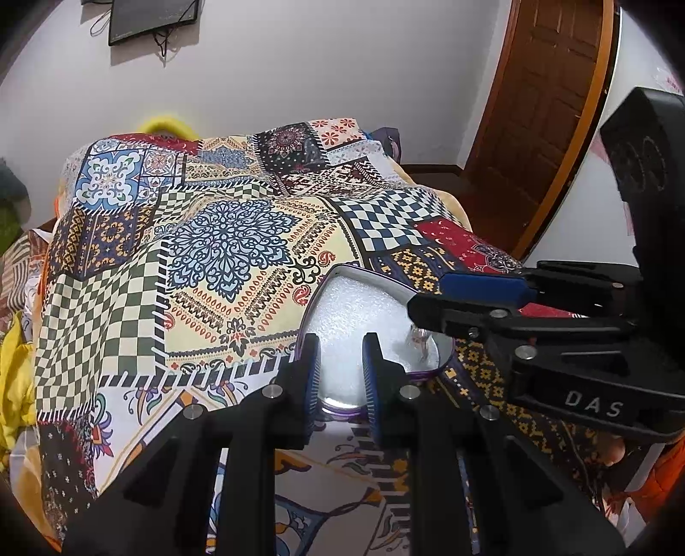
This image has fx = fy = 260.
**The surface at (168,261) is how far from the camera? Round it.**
Approx. 19 cm.

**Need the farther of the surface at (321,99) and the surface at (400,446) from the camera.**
The surface at (321,99).

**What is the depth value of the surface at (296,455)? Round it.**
Approx. 13 cm.

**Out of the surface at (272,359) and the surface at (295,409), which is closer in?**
The surface at (295,409).

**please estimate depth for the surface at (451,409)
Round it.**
Approx. 7 cm.

